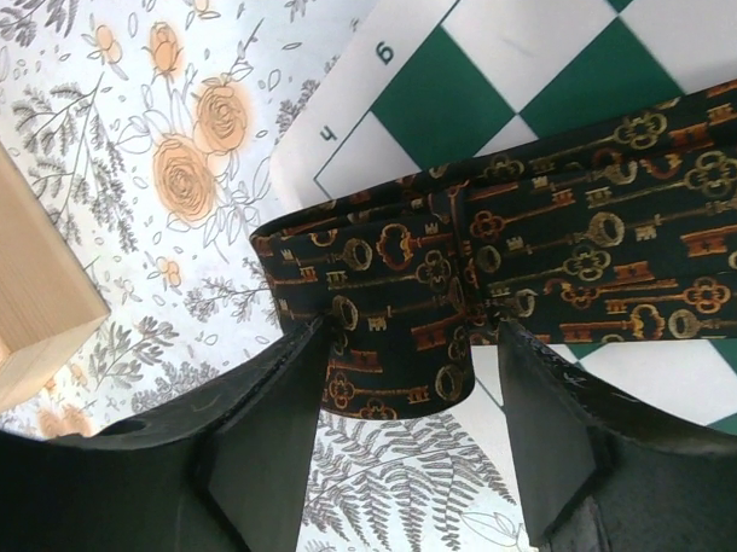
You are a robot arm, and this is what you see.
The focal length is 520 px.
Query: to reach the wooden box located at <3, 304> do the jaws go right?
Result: no
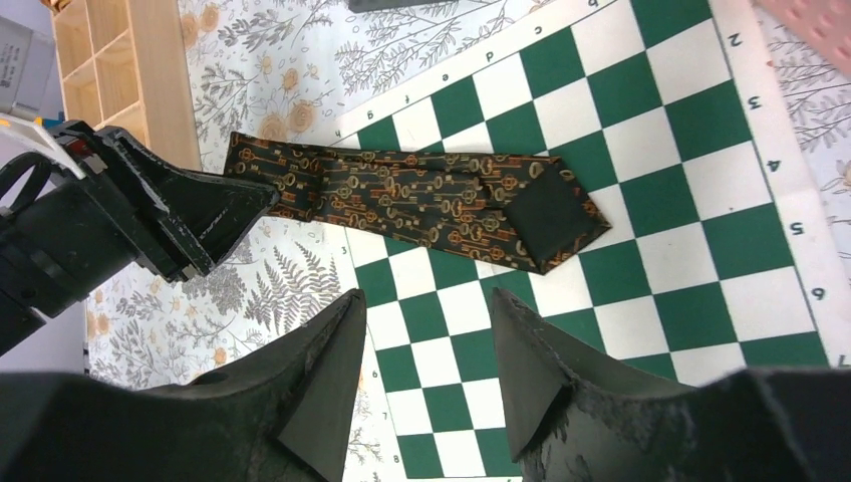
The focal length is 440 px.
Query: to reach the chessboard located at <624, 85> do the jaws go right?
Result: yes
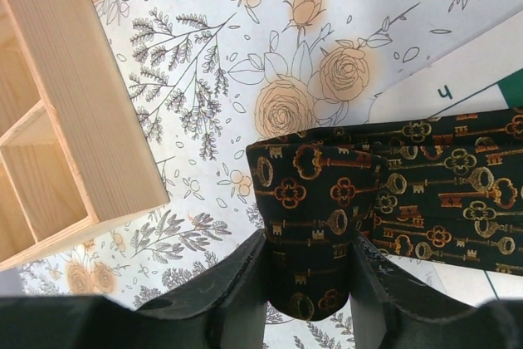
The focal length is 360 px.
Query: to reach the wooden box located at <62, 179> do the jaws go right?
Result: no
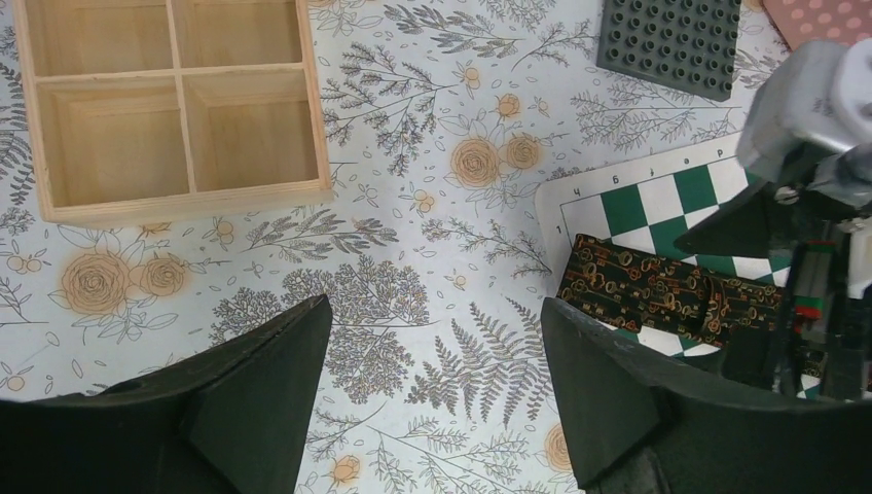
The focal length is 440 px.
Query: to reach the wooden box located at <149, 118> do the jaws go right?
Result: no
